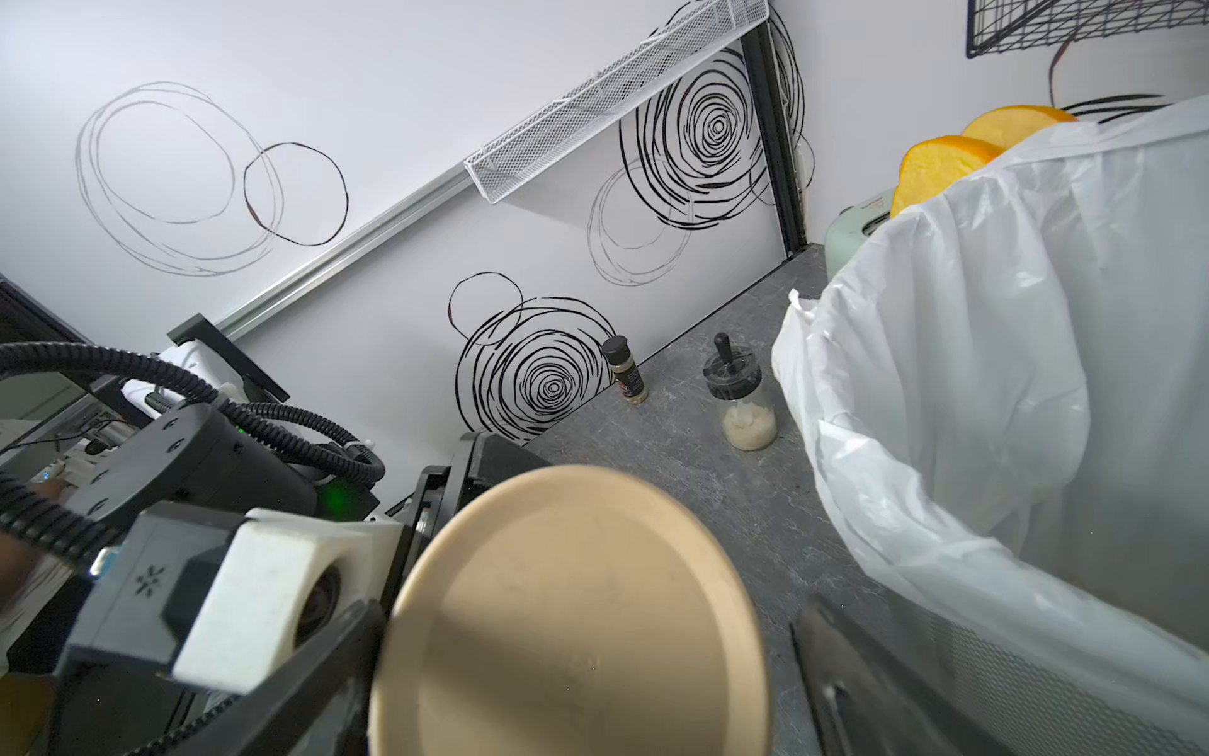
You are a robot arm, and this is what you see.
To get the tan lid to the jar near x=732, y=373, which way does it have to go in the frame: down or up?

up

In terms of the image's left and right, which way does the white plastic bag near x=992, y=366 go to reach the tan lid?

left

Toward the white plastic bag near x=992, y=366, how far does the jar near x=732, y=373 need to go in each camera direction: left/right, up/down, forward/back? (Unit: cm)

right by 8.0 cm, then up by 0.3 cm, then back by 22.3 cm

Tell me: is the tan lid closer to or farther from the camera than the white plastic bag near x=992, y=366?

closer

From this view, does the jar appear narrower than 7 cm? (yes/no)

yes

